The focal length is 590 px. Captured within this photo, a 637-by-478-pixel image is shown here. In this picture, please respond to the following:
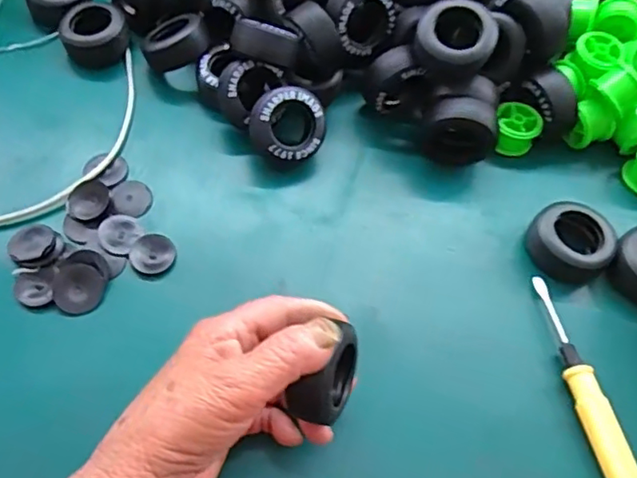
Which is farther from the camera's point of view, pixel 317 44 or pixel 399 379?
pixel 317 44

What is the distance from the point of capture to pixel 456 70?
403 millimetres

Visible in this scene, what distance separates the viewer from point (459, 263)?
1.251ft

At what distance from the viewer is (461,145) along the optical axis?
410mm

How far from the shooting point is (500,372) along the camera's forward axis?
349mm

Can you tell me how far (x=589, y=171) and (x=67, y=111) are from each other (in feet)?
1.218

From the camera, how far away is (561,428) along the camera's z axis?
0.335 m

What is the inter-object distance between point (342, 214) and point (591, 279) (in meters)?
0.159

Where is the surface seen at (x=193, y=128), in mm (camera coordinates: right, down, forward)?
(-92, -80, 421)

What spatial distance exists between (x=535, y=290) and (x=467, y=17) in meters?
0.180

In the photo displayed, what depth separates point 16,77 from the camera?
414mm

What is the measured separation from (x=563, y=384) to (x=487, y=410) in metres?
0.045

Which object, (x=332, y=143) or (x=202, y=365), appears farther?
(x=332, y=143)

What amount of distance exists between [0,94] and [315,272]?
0.259 metres

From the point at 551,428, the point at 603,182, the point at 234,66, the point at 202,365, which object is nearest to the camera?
the point at 202,365

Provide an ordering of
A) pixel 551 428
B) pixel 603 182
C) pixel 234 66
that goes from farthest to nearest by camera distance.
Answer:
pixel 603 182
pixel 234 66
pixel 551 428

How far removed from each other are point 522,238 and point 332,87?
17.2 cm

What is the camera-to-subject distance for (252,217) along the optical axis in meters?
0.376

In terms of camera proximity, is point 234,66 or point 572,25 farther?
point 572,25

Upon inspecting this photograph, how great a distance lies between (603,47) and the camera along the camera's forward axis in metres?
0.440

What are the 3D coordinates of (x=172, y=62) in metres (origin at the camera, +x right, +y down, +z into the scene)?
(-0.111, -0.133, 0.437)

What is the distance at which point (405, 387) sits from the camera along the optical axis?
1.122 feet

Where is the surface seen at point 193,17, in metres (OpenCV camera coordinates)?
(-0.089, -0.158, 0.415)
